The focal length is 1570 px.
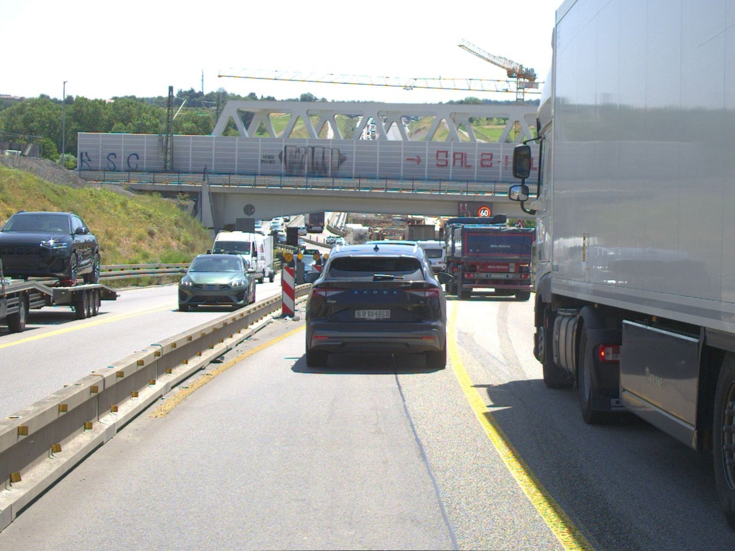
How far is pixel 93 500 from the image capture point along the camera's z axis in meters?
9.51

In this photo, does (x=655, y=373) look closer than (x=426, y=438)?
Yes

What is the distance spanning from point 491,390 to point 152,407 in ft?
15.0

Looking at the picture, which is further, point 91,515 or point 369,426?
point 369,426

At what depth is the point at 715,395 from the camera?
896 cm

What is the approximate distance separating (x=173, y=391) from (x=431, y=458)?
4702 mm

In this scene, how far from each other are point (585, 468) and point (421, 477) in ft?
4.46

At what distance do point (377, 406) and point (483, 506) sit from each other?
6.08m

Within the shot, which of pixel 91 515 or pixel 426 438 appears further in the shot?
pixel 426 438

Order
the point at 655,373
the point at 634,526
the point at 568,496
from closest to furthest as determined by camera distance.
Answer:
the point at 634,526 < the point at 568,496 < the point at 655,373

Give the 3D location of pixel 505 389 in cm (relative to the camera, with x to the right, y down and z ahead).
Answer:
(155, 127, 1764)

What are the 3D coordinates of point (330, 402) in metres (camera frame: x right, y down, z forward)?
(-0.37, 1.27, 15.75)

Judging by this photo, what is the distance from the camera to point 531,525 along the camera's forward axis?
8.75 meters

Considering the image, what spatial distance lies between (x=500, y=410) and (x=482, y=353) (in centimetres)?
866

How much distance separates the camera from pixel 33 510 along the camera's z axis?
354 inches

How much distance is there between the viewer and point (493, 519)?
29.5 ft

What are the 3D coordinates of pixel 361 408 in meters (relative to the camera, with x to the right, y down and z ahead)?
(-0.06, 1.28, 15.26)

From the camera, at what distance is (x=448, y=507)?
933cm

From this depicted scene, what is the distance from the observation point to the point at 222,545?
8130mm

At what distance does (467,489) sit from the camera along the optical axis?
1011cm

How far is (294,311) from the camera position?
3449 centimetres

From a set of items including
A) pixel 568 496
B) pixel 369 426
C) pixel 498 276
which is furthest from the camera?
pixel 498 276

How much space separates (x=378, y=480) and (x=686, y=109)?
3.16 m
